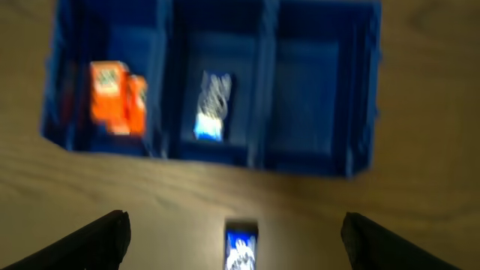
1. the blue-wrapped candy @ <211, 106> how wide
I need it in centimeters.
I'd estimate 3.7 centimeters.
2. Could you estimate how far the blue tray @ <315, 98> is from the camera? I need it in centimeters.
I'd estimate 29.6 centimeters.
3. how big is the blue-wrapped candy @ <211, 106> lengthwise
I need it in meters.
0.073 meters.
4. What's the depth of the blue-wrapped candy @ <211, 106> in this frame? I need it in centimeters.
Depth: 28.2 centimeters.
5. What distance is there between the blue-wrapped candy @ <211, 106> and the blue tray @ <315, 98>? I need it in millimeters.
I get 125 millimeters.
